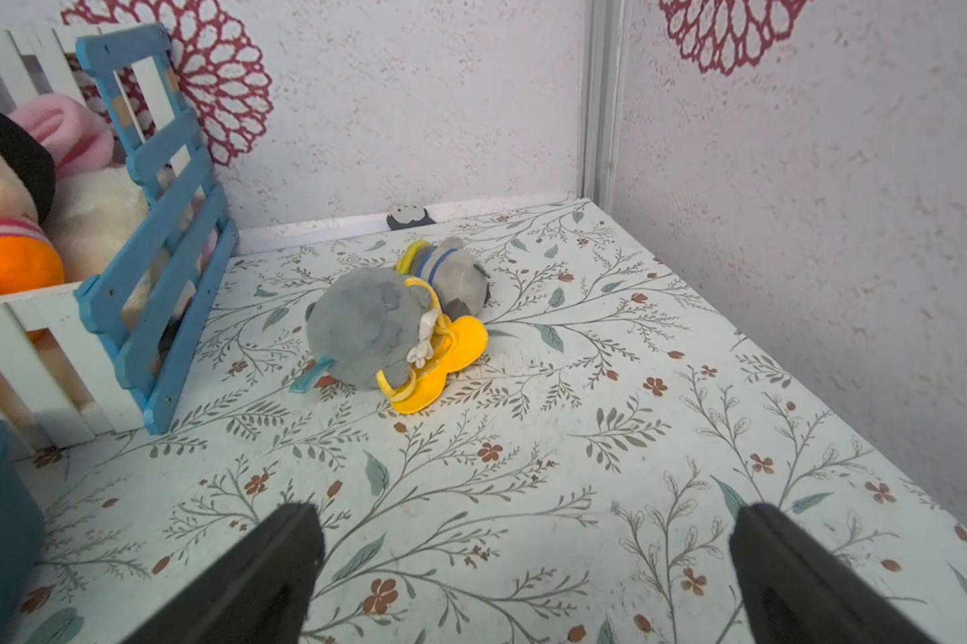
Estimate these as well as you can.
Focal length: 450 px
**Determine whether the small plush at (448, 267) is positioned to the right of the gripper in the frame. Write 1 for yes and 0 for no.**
0

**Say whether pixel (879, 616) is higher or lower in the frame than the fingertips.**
lower

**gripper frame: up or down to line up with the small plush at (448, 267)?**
down

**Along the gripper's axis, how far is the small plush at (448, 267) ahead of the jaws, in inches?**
10.5

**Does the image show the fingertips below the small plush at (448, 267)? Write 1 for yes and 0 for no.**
1

